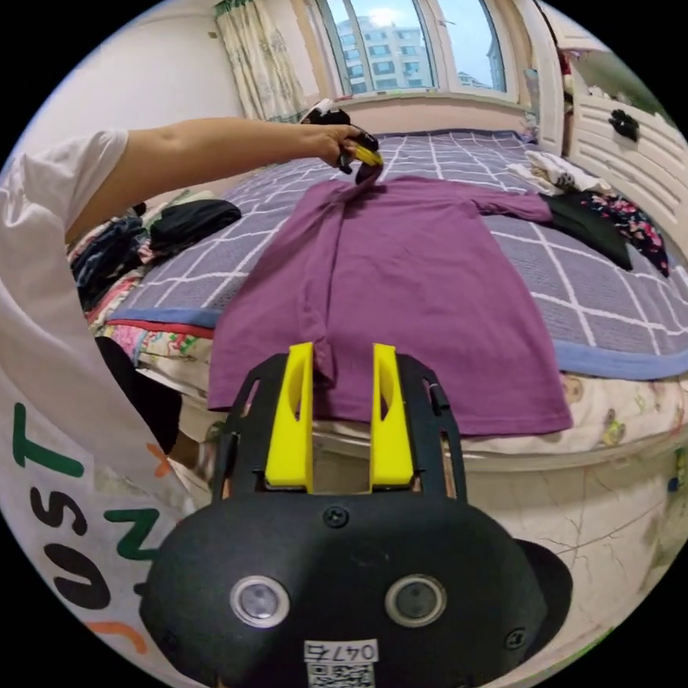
> Does the spot at pixel (385, 212) sit beyond the 260 mm mark from the camera? Return a boolean.
True
> How far is the spot at pixel (540, 364) located from the spot at pixel (385, 212)? Roughly is fine.
~391 mm.
> Looking at this photo, what's the depth of the spot at pixel (540, 364)? Roughly is fine.
~162 mm.
> How far back from the lens is the spot at pixel (539, 271)? Roughly is fine.
~232 mm.
> What's the distance from my viewpoint to the spot at pixel (264, 253)? Roughly is fine.
~366 mm.
> how far apart the spot at pixel (521, 223) and the spot at pixel (539, 271)
Roughly is fine.
~167 mm.
> Estimate the distance that separates the spot at pixel (264, 253) and the spot at pixel (401, 237). Roughly is fine.
~241 mm.
